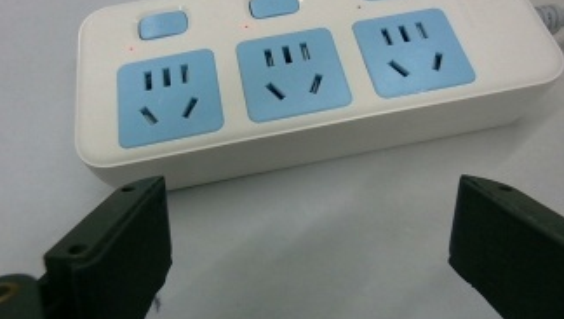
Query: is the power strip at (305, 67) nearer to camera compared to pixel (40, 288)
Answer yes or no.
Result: no
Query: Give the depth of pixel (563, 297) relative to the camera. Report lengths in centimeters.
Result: 6.5 cm
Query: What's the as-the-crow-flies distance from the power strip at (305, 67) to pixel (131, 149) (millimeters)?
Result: 64 mm
